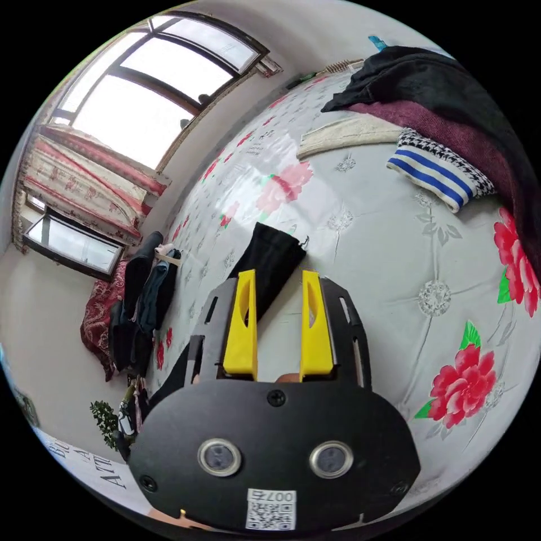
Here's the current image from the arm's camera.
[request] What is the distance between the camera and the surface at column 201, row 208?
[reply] 694 mm
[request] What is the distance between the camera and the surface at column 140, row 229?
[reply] 1333 mm
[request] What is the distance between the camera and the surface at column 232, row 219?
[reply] 405 mm
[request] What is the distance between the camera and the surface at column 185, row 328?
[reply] 407 mm
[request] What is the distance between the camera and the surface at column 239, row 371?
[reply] 60 mm
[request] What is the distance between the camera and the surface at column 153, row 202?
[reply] 1218 mm
